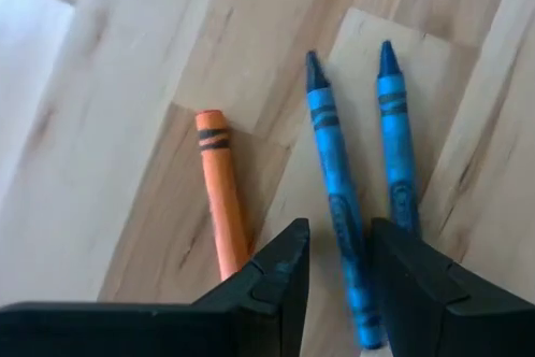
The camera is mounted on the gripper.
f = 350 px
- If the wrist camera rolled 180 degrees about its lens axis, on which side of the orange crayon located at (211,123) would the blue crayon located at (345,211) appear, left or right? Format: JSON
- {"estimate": "left"}
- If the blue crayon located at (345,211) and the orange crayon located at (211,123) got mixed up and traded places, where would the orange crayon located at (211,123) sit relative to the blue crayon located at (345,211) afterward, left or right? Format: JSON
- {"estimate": "right"}
